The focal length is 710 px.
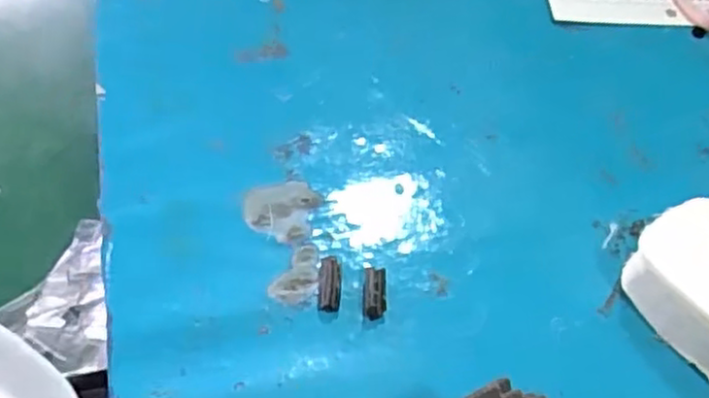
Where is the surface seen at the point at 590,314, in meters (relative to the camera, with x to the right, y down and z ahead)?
(0.106, 0.052, 0.317)

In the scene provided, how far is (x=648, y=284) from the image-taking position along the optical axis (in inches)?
11.87

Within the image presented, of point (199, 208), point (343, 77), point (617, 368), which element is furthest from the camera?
point (343, 77)

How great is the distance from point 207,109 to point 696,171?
0.836ft

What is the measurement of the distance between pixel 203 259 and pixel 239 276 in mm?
20

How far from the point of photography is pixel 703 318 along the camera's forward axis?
0.939 ft

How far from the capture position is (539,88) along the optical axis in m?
0.384

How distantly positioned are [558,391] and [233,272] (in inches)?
5.95

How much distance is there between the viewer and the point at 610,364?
0.305 m

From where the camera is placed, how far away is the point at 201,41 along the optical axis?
0.392 meters

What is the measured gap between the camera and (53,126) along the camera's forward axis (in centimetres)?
134.3

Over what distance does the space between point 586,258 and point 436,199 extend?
7.5cm

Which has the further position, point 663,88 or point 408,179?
point 663,88

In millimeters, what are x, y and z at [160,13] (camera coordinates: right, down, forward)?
(-109, -105, 398)

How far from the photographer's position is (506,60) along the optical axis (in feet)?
1.290

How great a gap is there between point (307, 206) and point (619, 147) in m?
0.165

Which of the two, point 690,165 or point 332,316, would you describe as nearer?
point 332,316

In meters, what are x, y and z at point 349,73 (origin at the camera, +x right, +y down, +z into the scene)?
(-0.003, -0.068, 0.382)

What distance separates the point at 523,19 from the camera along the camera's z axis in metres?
0.402

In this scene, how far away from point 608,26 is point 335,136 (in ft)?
0.579

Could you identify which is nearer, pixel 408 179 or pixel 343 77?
pixel 408 179

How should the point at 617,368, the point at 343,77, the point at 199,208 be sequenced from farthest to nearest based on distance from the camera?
the point at 343,77 → the point at 199,208 → the point at 617,368

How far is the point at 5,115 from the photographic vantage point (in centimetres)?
135.7
